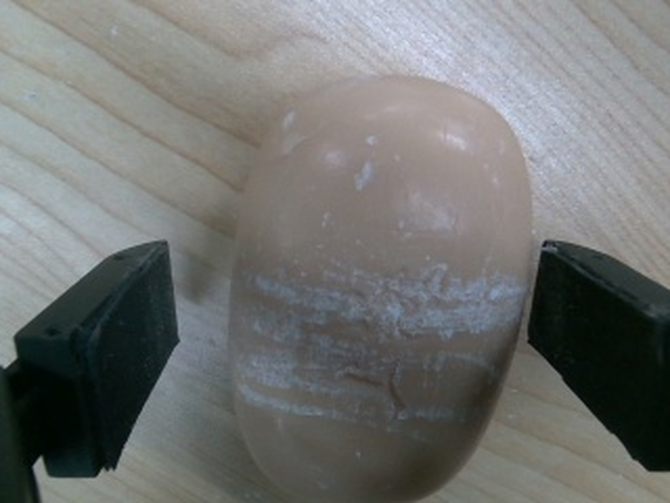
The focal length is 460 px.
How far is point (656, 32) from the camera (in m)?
0.09
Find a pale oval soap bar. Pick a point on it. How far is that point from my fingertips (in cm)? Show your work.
Where the fingertips would meet: pixel (363, 277), depth ~ 11.2 cm
Pale oval soap bar: pixel (386, 235), depth ~ 6.7 cm
Ahead = object depth - fingertip depth = 6.7 - 11.2 = -4.5 cm
Right of the fingertips ~ 0.0 cm
Down from the fingertips ~ -0.9 cm
Distance = sqrt(ahead**2 + right**2 + down**2) = sqrt((-4.5)**2 + 0.0**2 + (-0.9)**2) = 4.6 cm
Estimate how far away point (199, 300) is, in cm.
10.5
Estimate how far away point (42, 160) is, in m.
0.10
